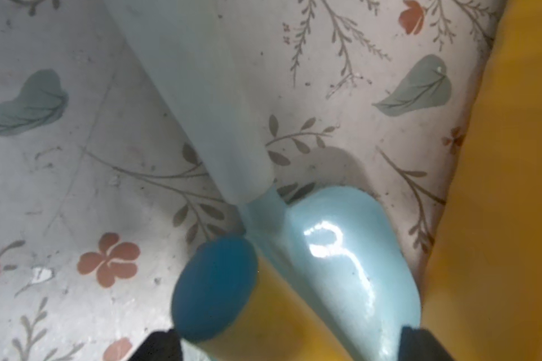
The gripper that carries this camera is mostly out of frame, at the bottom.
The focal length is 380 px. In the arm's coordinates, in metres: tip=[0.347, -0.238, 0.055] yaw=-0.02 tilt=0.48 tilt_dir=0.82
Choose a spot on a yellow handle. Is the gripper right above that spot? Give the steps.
Yellow handle: pixel (288, 352)
Spot straight below the gripper: (283, 348)
Error right in the image ≈ 0.001 m
Error up in the image ≈ 0.000 m
Image right, in the arm's axes = (cos(yaw), sin(yaw)) = (cos(-0.02), sin(-0.02)) = (1.000, -0.020)
Image up, in the arm's axes = (-sin(yaw), cos(yaw)) = (0.020, 1.000)
Move = error right × image right + error up × image up = 0.001 × (1.000, -0.020) + 0.000 × (0.020, 1.000) = (0.001, 0.000) m
New position = tip + move = (0.347, -0.238) + (0.001, 0.000) = (0.348, -0.238) m
Distance to move = √(0.001² + 0.000²) = 0.001 m
Lined up (within 0.02 m)? 0.001 < 0.02, so yes
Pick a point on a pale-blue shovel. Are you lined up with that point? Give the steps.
Pale-blue shovel: pixel (336, 265)
Spot straight below the gripper: (283, 348)
Error right in the image ≈ 0.028 m
Error up in the image ≈ 0.005 m
Image right, in the arm's axes = (cos(yaw), sin(yaw)) = (cos(-0.02), sin(-0.02)) = (1.000, -0.020)
Image up, in the arm's axes = (-sin(yaw), cos(yaw)) = (0.020, 1.000)
Move = error right × image right + error up × image up = 0.028 × (1.000, -0.020) + 0.005 × (0.020, 1.000) = (0.028, 0.004) m
New position = tip + move = (0.347, -0.238) + (0.028, 0.004) = (0.375, -0.234) m
Distance to move = √(0.028² + 0.004²) = 0.028 m
Lined up (within 0.02 m)? 0.028 ≥ 0.02, so no
